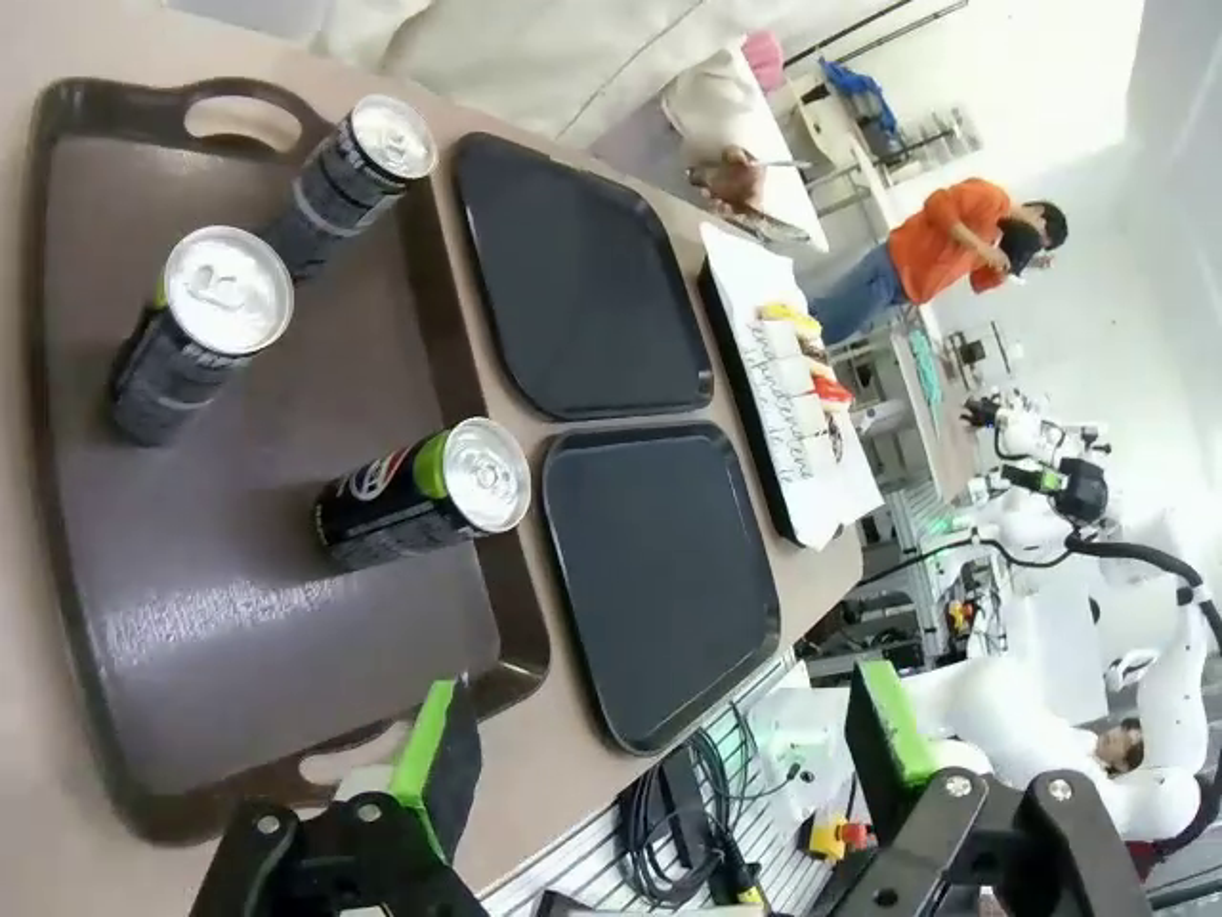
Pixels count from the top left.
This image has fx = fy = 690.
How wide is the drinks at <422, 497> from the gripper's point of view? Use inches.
1.9
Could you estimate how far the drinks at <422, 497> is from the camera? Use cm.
28.7
